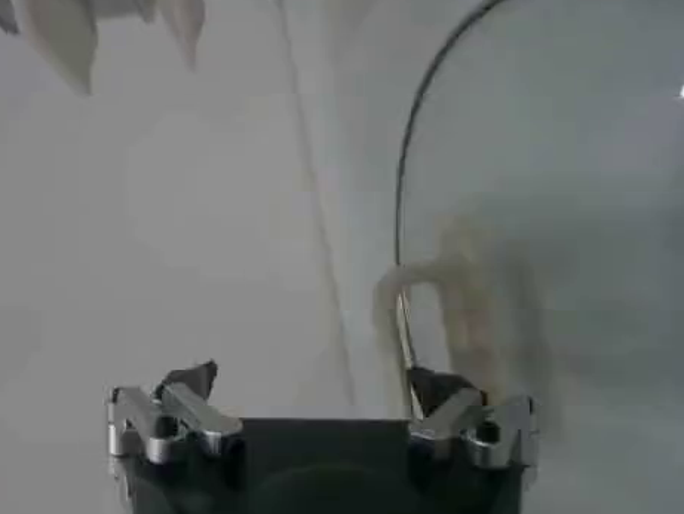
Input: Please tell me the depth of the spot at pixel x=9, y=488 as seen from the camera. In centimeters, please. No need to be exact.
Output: About 53 centimeters from the camera.
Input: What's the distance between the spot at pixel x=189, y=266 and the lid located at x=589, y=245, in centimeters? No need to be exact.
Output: Approximately 47 centimeters.
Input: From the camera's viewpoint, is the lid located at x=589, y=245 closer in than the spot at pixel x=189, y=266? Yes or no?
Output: Yes.
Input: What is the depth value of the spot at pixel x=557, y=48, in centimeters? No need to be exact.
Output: The camera is 18 centimeters from the spot at pixel x=557, y=48.
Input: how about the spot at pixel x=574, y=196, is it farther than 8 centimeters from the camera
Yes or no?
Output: Yes.
